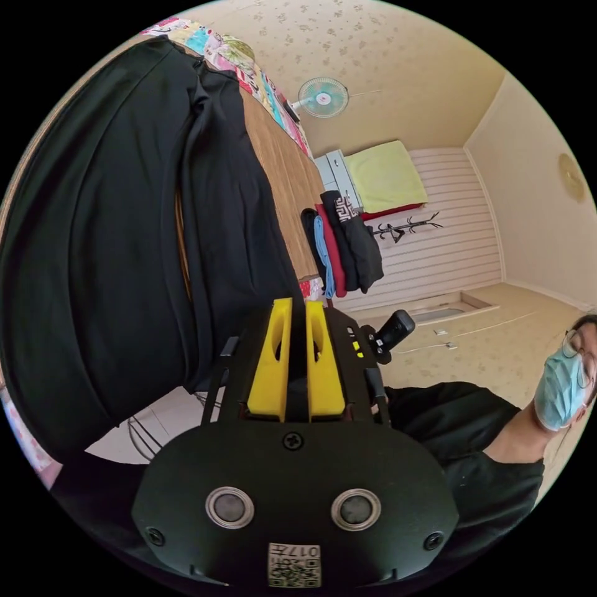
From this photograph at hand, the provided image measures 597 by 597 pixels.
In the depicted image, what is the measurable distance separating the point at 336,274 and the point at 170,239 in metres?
0.568

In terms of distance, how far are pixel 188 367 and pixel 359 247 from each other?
0.569 meters

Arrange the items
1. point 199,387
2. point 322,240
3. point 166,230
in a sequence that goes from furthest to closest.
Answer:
1. point 322,240
2. point 199,387
3. point 166,230

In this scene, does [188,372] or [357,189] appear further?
[357,189]

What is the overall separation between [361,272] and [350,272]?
41mm

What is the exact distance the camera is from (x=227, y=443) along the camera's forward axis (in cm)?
4.3

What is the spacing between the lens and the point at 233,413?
5.6cm

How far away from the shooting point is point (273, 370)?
2.94 inches

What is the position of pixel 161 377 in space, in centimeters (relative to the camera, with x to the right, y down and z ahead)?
(-14.9, 7.7, 14.1)

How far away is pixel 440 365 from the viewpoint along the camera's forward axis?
907mm

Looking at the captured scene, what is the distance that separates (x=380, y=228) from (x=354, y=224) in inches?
82.59

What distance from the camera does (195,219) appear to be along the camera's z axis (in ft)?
0.614

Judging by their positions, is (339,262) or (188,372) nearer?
(188,372)

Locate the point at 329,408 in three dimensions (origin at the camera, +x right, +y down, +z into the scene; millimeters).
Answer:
(11, 40, 61)

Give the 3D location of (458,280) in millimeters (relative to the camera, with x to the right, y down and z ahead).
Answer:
(2499, -378, 2099)

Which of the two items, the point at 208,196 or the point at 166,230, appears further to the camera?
the point at 208,196

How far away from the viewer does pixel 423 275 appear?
2.327 m

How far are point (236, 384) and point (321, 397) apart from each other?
0.119 ft

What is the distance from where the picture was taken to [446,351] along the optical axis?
1025mm

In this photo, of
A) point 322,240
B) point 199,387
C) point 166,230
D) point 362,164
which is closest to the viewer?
point 166,230

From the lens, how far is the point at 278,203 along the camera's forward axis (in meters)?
0.460

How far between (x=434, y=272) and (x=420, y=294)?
1.387 ft

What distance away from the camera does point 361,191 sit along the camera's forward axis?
1957 millimetres
